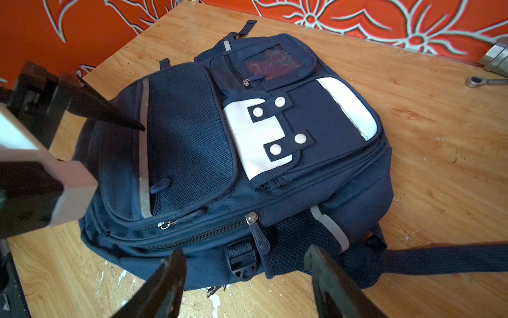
Is the claim 'the silver reflective strip is not on the right side of the photo' correct?

yes

Would a person facing the camera see the silver reflective strip to the left of the black plastic buckle?

no

